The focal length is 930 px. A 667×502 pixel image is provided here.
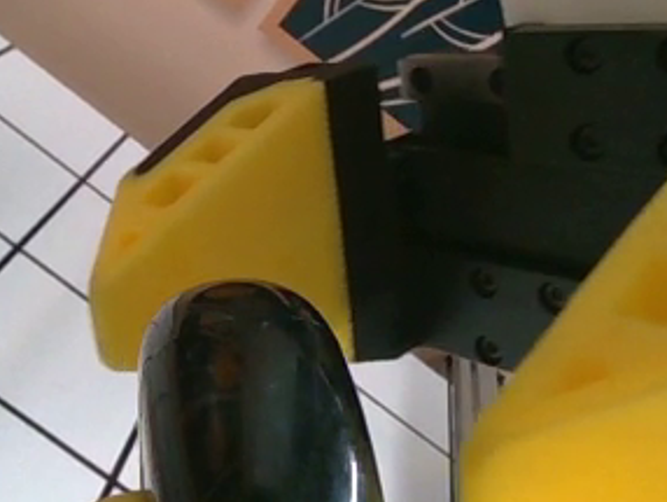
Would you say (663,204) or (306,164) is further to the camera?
(306,164)

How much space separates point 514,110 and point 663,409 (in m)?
0.090

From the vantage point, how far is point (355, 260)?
18.5 cm

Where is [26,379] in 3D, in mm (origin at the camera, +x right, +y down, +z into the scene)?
(-139, 58, 410)

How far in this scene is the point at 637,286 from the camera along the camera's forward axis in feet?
0.336

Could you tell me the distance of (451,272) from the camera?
0.623 feet

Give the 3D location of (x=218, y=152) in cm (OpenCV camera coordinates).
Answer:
(-2.2, -1.8, 17.2)

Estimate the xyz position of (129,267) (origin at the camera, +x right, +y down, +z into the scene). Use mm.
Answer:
(-33, 3, 147)

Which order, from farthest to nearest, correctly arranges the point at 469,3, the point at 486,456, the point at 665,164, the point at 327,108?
the point at 469,3
the point at 327,108
the point at 665,164
the point at 486,456

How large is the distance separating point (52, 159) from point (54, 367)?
0.573ft

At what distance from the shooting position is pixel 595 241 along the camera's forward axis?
0.167 metres

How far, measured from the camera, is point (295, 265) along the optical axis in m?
0.173

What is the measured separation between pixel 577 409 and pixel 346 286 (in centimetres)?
9.6

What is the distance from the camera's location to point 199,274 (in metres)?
0.157

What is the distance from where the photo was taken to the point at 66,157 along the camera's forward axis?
568 millimetres

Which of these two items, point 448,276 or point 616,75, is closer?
point 616,75

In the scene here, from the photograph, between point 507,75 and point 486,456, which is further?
point 507,75

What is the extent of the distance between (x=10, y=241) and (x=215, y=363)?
1.385ft

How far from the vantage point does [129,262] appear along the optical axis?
14.7 cm

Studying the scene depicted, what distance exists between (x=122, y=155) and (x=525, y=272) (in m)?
0.483

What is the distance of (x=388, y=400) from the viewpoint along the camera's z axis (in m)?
0.621

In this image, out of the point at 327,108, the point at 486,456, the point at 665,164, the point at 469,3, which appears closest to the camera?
the point at 486,456
